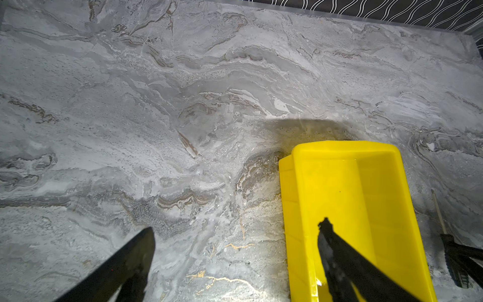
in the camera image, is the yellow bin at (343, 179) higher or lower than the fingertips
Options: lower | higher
higher
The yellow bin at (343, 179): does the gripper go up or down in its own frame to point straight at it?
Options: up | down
down
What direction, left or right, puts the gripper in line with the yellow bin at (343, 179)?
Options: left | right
right
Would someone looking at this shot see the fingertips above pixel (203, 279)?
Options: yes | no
yes
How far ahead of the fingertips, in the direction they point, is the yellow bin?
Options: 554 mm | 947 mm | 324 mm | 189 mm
189 mm
